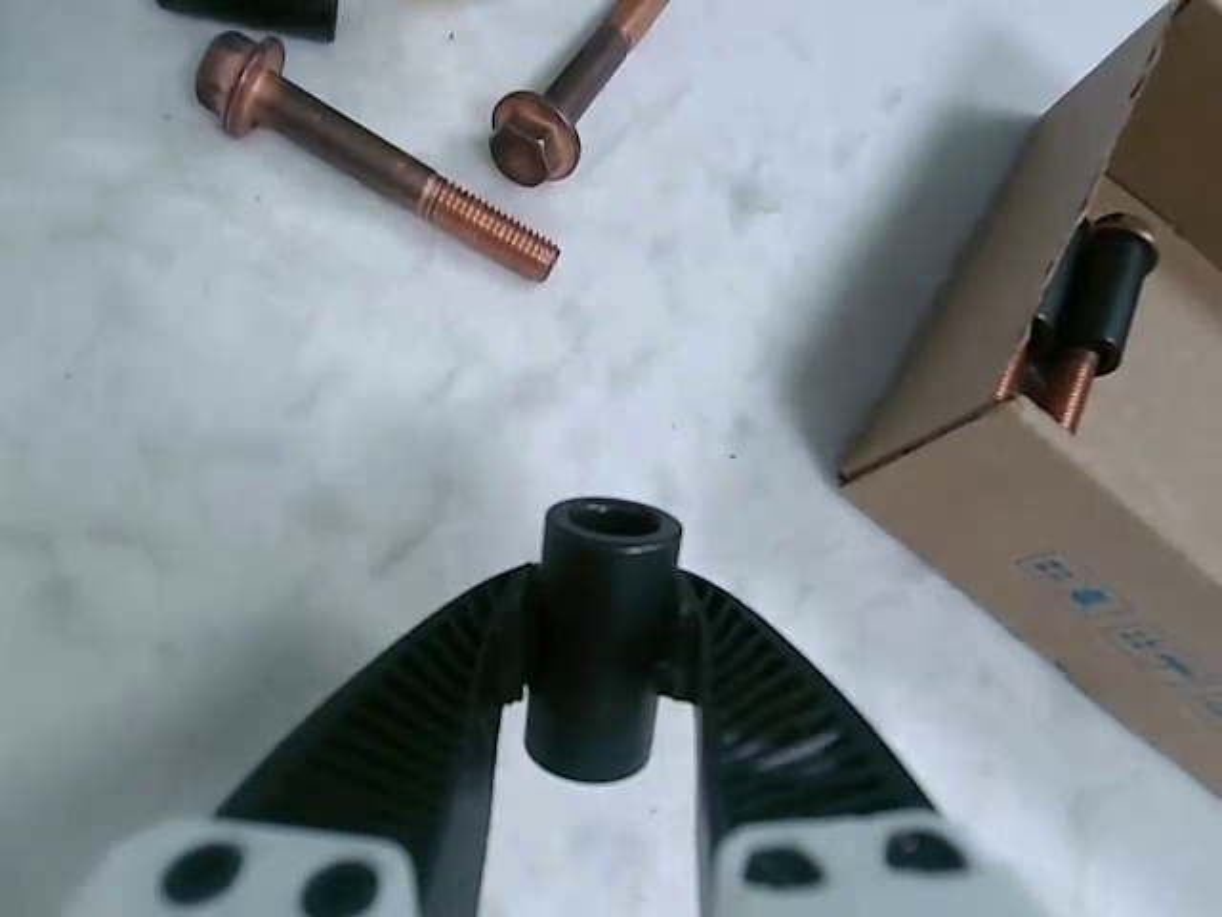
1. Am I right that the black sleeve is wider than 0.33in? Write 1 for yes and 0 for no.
1
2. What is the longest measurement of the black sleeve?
Approx. 1.6in
